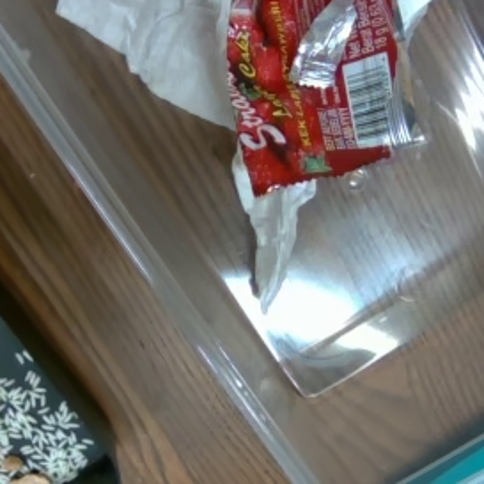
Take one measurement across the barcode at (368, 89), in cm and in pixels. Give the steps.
Physical size ≈ 3.2 cm
Edges: (364, 58), (378, 146)
Size in pixels = √((378 − 364)² + (146 − 58)²) = 89 px
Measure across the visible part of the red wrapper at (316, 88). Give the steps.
Physical size ≈ 6.1 cm
Edges: (229, 88), (392, 88)
Size in pixels = 392 − 229 = 163 px
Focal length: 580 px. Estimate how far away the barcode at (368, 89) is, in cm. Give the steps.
Depth = focal length × physical size ÷ size in pixels = 580 × 3.2 ÷ 89 = 20.9 cm
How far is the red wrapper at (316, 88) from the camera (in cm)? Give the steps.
Depth = focal length × physical size ÷ size in pixels = 580 × 6.1 ÷ 163 = 21.7 cm
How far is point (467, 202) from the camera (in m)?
0.28
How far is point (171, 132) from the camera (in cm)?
26.4
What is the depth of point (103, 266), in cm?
27.8
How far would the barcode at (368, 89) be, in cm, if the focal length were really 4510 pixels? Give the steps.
Depth = focal length × physical size ÷ size in pixels = 4510 × 3.2 ÷ 89 = 162.2 cm
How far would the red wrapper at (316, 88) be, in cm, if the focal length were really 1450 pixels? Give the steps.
Depth = focal length × physical size ÷ size in pixels = 1450 × 6.1 ÷ 163 = 54.3 cm
